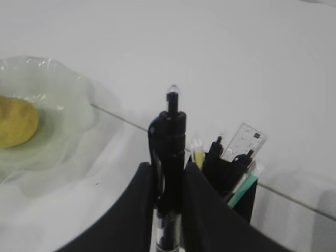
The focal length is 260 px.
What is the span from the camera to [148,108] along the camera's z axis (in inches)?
17.68

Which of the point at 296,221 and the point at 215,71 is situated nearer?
the point at 296,221

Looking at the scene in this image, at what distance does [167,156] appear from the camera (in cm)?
10.4

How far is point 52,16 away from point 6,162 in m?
0.368

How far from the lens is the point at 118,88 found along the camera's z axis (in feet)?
1.546

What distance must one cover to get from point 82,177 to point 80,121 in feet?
0.264

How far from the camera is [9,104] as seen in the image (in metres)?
0.344

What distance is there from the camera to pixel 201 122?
43.9 cm

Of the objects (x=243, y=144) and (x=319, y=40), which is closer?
(x=243, y=144)

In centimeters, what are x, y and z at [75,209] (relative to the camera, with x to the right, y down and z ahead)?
(-12.1, 12.1, 33.6)

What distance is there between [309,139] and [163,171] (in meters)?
0.401

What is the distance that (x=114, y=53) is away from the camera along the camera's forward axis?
529 millimetres

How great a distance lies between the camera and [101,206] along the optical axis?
0.341 metres

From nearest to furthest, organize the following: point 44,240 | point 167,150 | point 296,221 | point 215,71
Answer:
point 167,150 < point 44,240 < point 296,221 < point 215,71

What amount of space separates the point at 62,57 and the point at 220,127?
335 millimetres

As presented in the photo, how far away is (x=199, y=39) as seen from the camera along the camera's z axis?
57.9 centimetres

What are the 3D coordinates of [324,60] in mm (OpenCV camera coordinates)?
(337, -120, 562)
